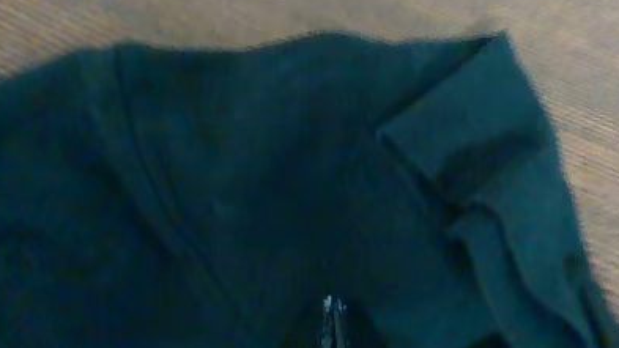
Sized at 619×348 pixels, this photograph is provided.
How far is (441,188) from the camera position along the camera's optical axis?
14.6 cm

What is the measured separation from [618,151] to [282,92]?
0.351 feet

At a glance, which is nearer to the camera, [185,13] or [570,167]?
[570,167]

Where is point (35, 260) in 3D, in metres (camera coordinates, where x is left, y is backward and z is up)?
(0.077, -0.148, -0.024)

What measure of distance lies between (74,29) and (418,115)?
4.75 inches

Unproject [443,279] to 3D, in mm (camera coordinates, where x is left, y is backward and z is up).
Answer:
(-37, -141, -29)

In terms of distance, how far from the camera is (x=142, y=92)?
6.08 inches

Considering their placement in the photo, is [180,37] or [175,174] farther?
[180,37]

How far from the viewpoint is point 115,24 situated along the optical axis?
0.576 feet

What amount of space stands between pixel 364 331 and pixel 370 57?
10.3 centimetres

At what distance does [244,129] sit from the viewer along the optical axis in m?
0.151

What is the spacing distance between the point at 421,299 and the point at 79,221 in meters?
0.099

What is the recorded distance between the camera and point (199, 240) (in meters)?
0.147

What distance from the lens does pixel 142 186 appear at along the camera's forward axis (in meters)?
0.149

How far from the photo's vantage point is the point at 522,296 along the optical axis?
0.138m

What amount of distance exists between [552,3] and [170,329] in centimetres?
16.2

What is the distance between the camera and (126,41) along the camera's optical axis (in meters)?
0.173

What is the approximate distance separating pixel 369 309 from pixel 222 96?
0.246 ft

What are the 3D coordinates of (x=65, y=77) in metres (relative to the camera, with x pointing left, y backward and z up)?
(0.073, -0.155, 0.029)

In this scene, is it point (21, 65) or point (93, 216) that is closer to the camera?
point (93, 216)

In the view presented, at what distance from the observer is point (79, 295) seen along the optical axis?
0.146 metres
